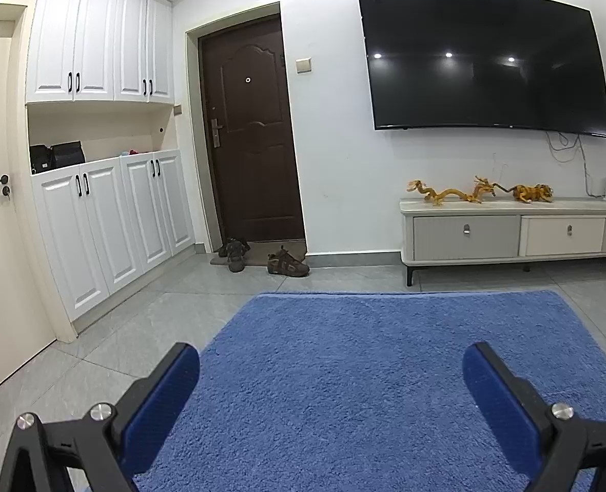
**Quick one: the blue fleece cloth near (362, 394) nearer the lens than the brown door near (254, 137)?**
Yes.

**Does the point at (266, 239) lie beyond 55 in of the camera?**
Yes.

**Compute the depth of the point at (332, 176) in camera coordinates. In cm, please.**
186.2 cm.

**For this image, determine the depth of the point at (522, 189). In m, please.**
1.431 m.

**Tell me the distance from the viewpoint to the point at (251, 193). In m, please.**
2.733 m.

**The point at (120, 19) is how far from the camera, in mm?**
1611 mm.

